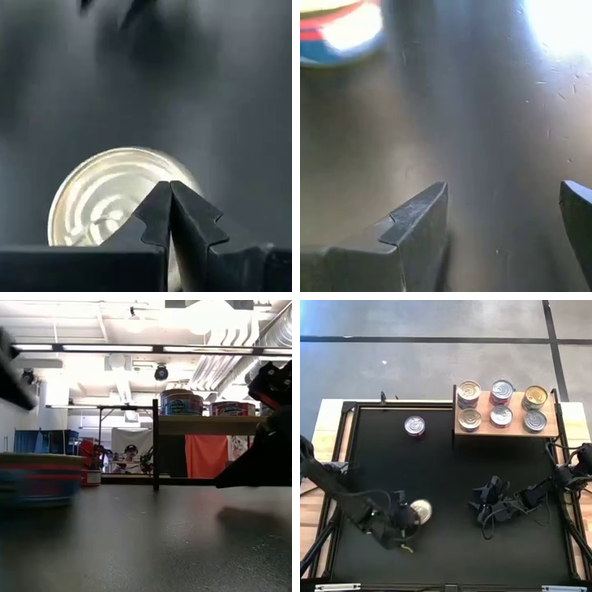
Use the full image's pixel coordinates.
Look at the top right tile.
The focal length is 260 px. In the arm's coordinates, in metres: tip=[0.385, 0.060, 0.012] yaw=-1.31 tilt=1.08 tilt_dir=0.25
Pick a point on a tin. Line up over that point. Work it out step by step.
Tin: at (315, 29)
Where the gripper would land: (503, 218)
Offset right in the picture: about -0.124 m
Offset up in the picture: about 0.119 m
Picture right, in the arm's axes = (cos(yaw), sin(yaw)) = (cos(-1.31), sin(-1.31)) = (0.258, -0.966)
Picture up, in the arm's axes = (-sin(yaw), cos(yaw)) = (0.966, 0.258)
Move = offset right * picture right + offset up * picture up = -0.124 * (0.258, -0.966) + 0.119 * (0.966, 0.258) = (0.083, 0.150) m
New position = tip + move = (0.385, 0.060) + (0.083, 0.150) = (0.468, 0.210) m
Length of the move = sqrt(0.083^2 + 0.150^2) = 0.171 m
Lined up already (within 0.02 m)? 0.171 >= 0.02, so no
